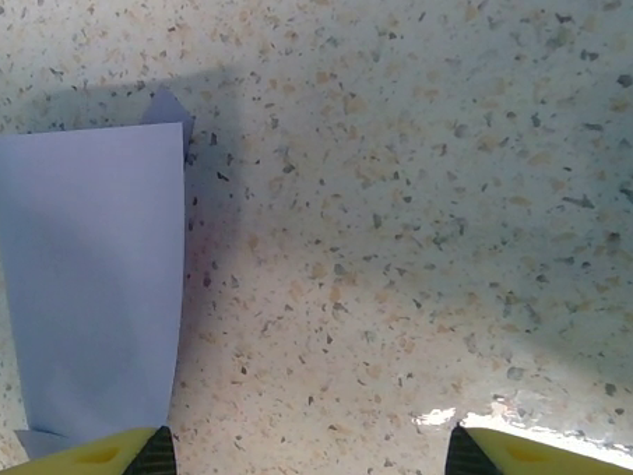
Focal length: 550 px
Prompt: Does the gap between the lens and the table at <482, 120> exceed 8.3 inches? (Y/N)
Response: N.

Prompt: Does the gap between the lens and the spot at pixel <111, 410> exceed 4 inches? (Y/N)
Response: Y.

Prompt: Does the gap between the lens and the spot at pixel <37, 159> exceed 15 inches? (Y/N)
Response: N.

